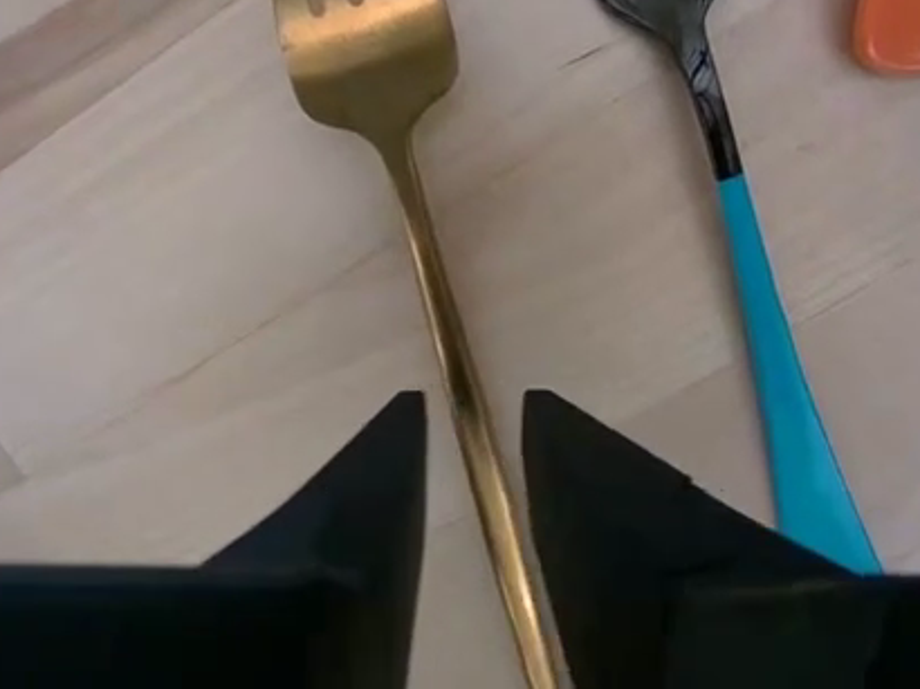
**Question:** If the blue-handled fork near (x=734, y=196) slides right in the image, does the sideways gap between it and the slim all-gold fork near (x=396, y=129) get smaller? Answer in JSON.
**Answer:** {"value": "no"}

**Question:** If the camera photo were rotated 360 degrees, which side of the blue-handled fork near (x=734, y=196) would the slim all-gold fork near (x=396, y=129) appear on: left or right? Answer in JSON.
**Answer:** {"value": "left"}

